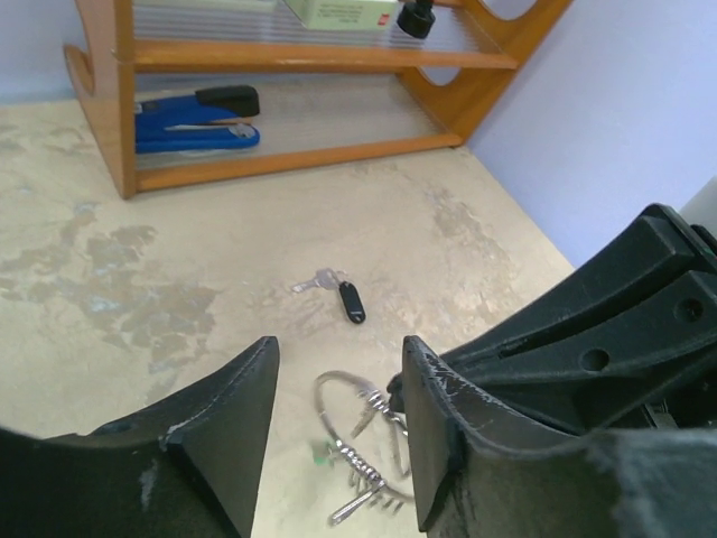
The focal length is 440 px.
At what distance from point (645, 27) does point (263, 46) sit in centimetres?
46.3

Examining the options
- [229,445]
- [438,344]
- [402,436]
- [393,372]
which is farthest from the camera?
[438,344]

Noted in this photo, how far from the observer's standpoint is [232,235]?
44.2 centimetres

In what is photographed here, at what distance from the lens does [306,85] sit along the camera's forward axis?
2.052 feet

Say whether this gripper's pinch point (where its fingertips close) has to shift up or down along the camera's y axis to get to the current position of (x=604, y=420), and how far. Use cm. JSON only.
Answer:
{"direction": "down", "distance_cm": 3.3}

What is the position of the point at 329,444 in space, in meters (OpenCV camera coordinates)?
(-0.029, 0.146, 0.369)

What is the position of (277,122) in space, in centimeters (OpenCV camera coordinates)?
(-11.2, -19.3, 55.9)

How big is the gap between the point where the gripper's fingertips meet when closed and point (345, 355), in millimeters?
278

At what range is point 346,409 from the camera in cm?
39.2

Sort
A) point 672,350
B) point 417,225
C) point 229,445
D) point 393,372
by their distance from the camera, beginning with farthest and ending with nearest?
point 417,225 > point 393,372 > point 672,350 > point 229,445

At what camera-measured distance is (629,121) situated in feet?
1.845

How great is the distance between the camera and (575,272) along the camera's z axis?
170 mm

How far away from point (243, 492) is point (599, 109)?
652 millimetres

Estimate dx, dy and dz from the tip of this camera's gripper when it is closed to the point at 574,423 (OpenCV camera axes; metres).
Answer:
(0.094, 0.037, 0.029)

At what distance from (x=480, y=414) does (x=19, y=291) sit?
38.7cm

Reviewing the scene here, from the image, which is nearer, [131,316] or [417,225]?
[131,316]

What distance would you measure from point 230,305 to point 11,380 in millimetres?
165

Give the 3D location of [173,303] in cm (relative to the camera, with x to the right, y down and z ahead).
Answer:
(-16.8, 2.7, 38.1)

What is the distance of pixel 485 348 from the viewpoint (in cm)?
17.2

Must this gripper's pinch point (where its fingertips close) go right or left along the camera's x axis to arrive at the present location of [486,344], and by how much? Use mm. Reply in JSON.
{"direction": "right", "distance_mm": 57}

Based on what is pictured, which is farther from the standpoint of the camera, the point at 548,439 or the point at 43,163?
the point at 43,163

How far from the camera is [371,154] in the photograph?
0.579 m

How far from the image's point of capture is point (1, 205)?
367mm

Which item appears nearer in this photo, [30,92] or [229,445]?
[229,445]

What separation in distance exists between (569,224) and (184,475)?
69.5 cm

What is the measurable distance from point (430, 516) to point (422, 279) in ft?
1.412

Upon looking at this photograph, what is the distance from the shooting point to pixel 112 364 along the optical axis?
335 mm
